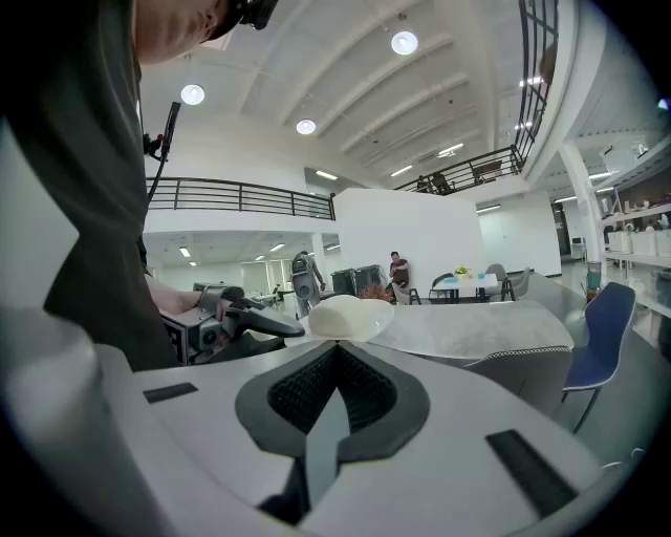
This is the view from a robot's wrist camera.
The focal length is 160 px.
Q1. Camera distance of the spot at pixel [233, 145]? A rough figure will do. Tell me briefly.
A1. About 3.4m from the camera.

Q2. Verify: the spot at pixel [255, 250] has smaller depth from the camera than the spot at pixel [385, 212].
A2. nope

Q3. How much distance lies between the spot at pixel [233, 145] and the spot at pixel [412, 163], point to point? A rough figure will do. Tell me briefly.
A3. 7.3m or so.

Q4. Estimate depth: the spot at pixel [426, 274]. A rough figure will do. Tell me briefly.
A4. 3.3m, roughly.

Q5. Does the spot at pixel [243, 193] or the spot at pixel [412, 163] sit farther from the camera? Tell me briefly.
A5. Probably the spot at pixel [412, 163].

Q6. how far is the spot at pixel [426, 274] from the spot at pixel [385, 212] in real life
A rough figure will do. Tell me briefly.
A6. It's about 1.9m.

